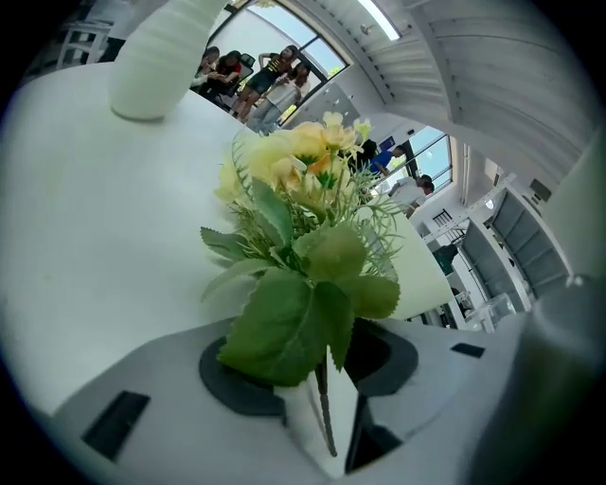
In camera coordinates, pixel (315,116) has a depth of 2.3 m.
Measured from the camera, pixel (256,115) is 1.7 m away.
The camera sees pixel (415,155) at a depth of 3.5 m.
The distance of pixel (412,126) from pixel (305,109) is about 3.0 m.
